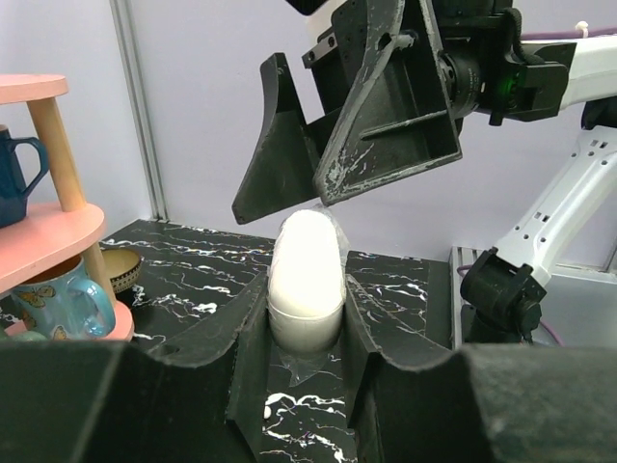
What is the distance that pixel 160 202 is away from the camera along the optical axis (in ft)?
3.190

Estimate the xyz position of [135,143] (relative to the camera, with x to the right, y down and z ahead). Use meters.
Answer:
(-0.417, -0.219, 0.893)

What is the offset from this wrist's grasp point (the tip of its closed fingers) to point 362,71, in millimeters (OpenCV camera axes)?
(27, -95, 24)

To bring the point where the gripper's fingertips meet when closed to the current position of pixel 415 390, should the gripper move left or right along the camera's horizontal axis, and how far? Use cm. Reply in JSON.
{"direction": "right", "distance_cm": 1.7}

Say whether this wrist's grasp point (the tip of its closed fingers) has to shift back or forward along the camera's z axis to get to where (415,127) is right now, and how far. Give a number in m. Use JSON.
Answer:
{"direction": "forward", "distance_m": 0.037}

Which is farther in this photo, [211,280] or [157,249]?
[157,249]

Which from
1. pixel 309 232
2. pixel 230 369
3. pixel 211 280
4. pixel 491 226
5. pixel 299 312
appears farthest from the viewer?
pixel 491 226

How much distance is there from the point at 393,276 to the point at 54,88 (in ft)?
1.901

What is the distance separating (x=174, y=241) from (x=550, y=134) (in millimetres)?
777

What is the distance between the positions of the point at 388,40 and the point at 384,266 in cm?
59.2

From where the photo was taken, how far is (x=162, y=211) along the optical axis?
98.5 centimetres

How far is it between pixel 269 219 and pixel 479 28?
0.670 metres

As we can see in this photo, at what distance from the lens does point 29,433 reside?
3.0 centimetres

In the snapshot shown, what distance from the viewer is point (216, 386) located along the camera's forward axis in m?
0.069

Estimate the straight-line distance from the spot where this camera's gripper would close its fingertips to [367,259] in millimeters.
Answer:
621

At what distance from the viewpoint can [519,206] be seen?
73.3 cm

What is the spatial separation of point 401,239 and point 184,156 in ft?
1.792

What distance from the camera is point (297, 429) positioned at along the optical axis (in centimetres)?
42.6

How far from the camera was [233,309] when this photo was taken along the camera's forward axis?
10.3cm

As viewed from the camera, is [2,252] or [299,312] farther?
[2,252]

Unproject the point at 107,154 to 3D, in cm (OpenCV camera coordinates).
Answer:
(-44.5, -17.6, 82.0)

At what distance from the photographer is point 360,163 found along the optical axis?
165mm

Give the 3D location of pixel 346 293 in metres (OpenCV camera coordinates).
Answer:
(0.012, 0.019, 0.125)

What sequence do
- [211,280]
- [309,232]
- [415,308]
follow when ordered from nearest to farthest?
[309,232]
[415,308]
[211,280]

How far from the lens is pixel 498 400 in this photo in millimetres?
37

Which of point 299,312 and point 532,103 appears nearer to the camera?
point 299,312

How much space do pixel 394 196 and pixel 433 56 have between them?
24.82 inches
